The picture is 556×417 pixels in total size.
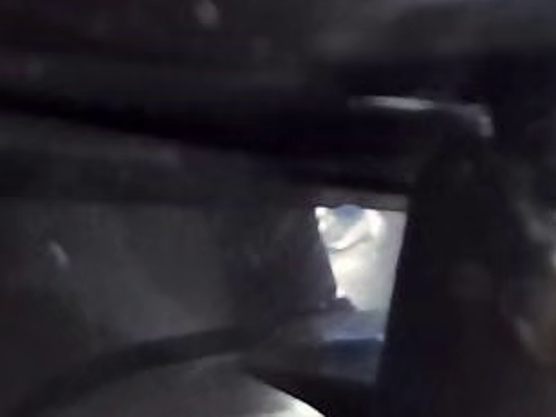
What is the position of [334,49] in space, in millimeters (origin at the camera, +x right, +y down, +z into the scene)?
(5, -14, 51)

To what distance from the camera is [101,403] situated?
0.280 feet

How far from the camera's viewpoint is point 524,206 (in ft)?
0.155

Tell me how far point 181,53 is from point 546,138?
35 millimetres

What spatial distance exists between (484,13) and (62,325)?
7.0cm

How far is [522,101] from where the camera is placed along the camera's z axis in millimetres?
53

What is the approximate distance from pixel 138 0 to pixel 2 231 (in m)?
0.043

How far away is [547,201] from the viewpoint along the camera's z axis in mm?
49

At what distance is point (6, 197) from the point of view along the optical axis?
0.245 ft

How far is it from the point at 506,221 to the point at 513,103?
0.50 inches

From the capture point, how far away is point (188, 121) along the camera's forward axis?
64mm

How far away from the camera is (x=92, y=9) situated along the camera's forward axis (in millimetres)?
53

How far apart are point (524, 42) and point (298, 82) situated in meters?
0.021

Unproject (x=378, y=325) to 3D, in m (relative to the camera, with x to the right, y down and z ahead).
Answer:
(0.017, 0.021, 0.092)

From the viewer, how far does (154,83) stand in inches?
2.27

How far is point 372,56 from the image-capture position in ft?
0.169

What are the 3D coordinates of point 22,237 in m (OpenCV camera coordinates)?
(-0.036, 0.004, 0.077)
